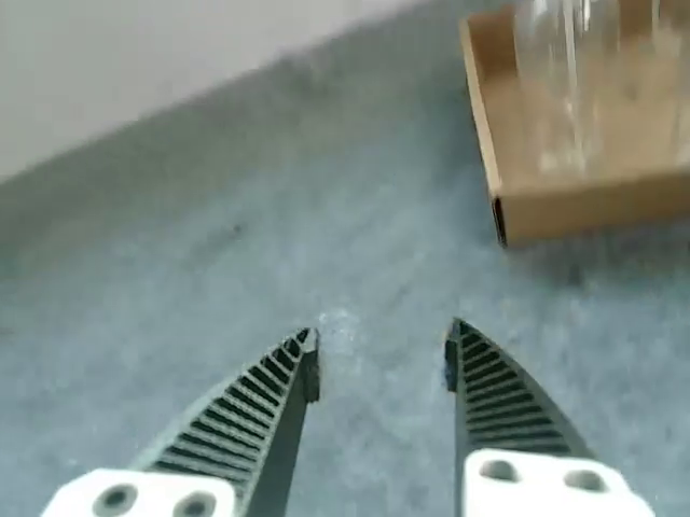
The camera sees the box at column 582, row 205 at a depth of 214mm.
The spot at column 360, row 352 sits 240mm from the camera.
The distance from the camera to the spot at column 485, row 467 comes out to 77mm.
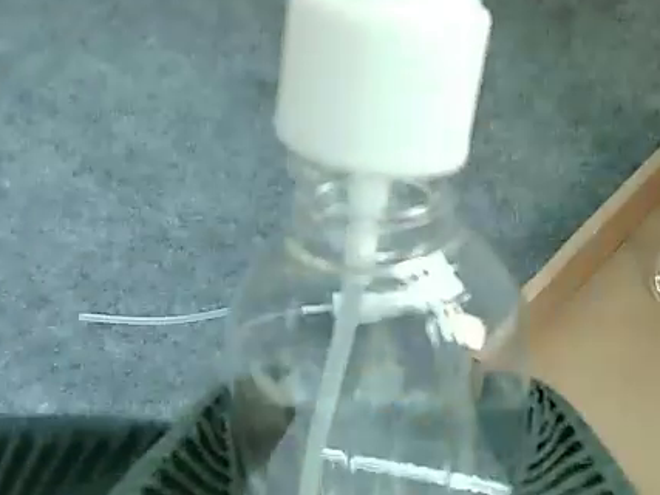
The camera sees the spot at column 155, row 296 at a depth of 322mm.
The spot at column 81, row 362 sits 312mm from the camera.
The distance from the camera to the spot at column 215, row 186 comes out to 347mm.
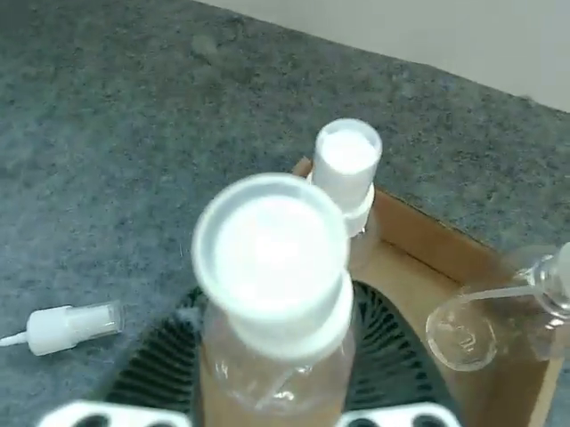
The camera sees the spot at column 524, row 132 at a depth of 284mm.
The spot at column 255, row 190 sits 66mm from the camera.
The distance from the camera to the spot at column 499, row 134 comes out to 283mm.
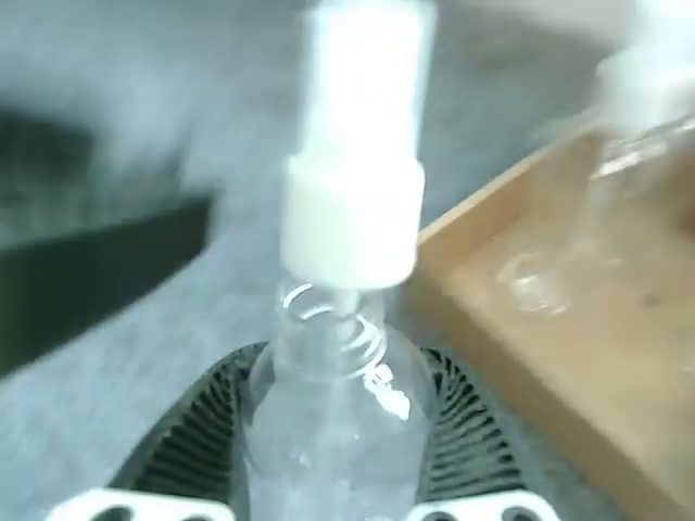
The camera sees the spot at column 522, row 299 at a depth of 239mm.
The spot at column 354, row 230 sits 66mm from the camera.
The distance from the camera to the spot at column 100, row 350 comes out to 230mm.
